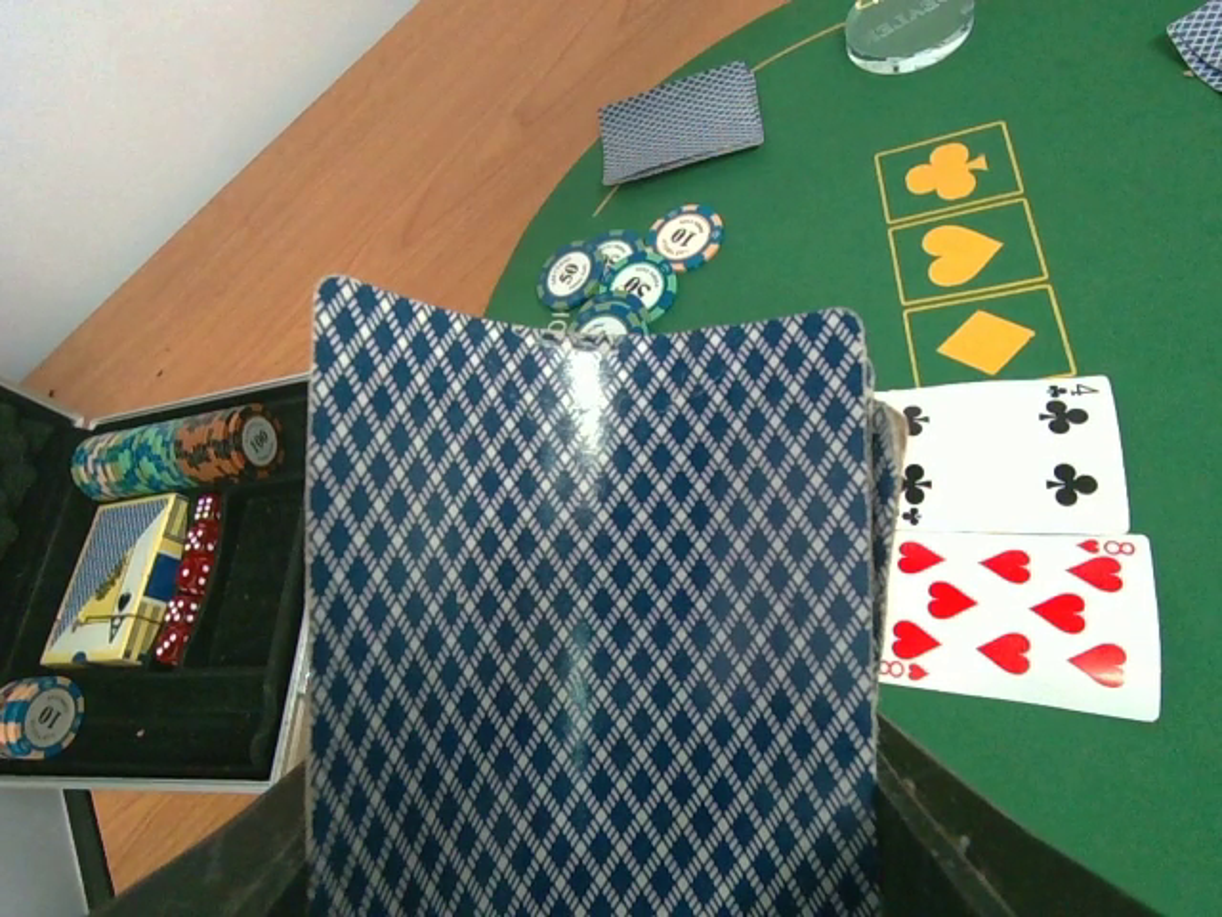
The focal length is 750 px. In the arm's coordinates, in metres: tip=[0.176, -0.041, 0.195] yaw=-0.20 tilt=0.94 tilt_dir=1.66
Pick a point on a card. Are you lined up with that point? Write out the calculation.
Card: pixel (1028, 619)
Going straight down, the gripper lands at: (615, 734)
Gap right in the picture ~ 0.076 m
Gap up in the picture ~ 0.050 m
Picture right, in the arm's axes = (cos(yaw), sin(yaw)) = (cos(-0.20), sin(-0.20)) = (0.980, -0.199)
Picture up, in the arm's axes = (-sin(yaw), cos(yaw)) = (0.199, 0.980)
Move = gap right * picture right + gap up * picture up = 0.076 * (0.980, -0.199) + 0.050 * (0.199, 0.980) = (0.084, 0.034) m
Target = tip + move = (0.176, -0.041) + (0.084, 0.034) = (0.260, -0.007) m
Length of the move = sqrt(0.084**2 + 0.034**2) = 0.091 m
Lined up (within 0.02 m)? 0.091 >= 0.02, so no
